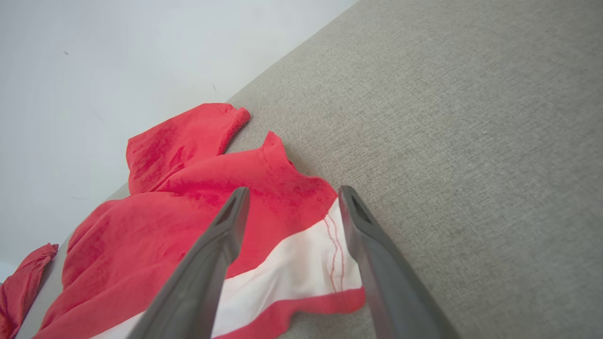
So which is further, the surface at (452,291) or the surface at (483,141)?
surface at (483,141)

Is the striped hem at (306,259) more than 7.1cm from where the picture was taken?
yes

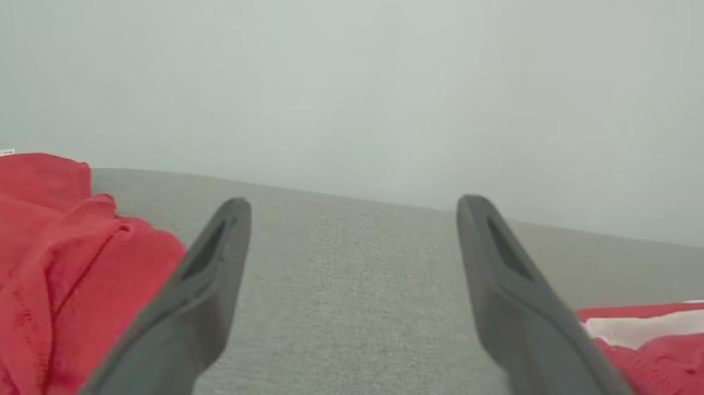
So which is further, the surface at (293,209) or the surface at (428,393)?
surface at (293,209)

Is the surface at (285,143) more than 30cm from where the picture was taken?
yes

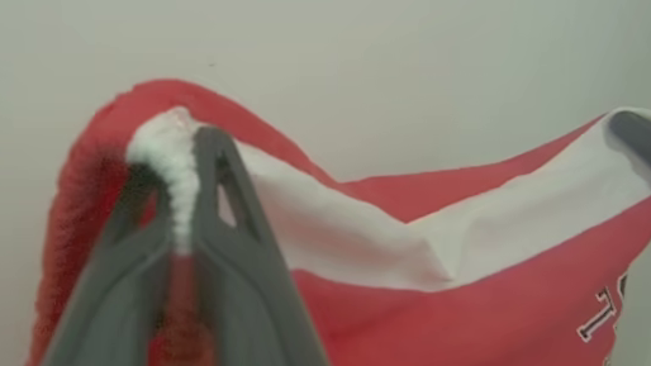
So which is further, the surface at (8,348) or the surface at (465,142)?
surface at (465,142)

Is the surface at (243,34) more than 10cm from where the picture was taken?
yes

